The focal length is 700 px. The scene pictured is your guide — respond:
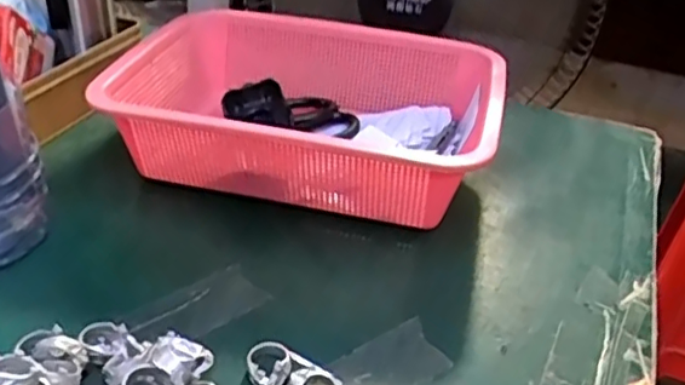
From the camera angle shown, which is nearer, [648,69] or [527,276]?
[527,276]

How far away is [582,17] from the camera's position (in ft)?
2.320

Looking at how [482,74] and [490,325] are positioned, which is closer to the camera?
[490,325]

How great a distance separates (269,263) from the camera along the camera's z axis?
0.479 meters

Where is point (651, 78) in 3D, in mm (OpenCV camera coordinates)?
(866, -320, 1953)

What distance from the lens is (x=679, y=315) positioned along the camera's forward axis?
55.03 inches

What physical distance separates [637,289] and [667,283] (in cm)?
96.4

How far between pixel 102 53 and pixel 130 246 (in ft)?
0.709

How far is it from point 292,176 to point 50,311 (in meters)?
0.183

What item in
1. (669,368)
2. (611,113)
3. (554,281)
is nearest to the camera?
(554,281)

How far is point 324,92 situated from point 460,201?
194mm

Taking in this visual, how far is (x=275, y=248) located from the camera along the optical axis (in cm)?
48.9

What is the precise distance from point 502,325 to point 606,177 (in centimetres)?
21.4

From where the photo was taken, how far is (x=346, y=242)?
496 millimetres

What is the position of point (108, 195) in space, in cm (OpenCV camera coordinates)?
(-18.1, 0.2, 53.7)

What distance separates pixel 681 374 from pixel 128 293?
3.703ft

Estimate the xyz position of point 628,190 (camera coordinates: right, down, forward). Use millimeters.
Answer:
(239, -2, 584)

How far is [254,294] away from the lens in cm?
45.6

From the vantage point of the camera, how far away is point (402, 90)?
63.6 centimetres

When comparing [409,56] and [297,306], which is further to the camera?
[409,56]

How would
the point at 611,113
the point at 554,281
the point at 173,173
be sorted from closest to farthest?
the point at 554,281 < the point at 173,173 < the point at 611,113

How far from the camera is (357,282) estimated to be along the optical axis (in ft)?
1.523

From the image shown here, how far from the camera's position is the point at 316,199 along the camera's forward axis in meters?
0.518
